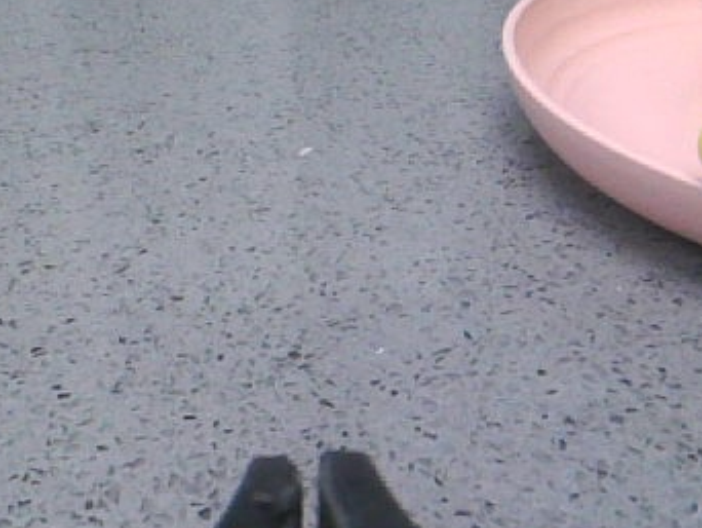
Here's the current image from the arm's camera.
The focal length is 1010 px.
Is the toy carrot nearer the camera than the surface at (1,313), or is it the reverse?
Can't see any toy carrot

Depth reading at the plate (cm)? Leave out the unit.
34

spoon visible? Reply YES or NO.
NO

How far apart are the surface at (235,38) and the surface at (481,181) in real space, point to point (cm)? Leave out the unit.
14

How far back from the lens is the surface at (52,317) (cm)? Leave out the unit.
23

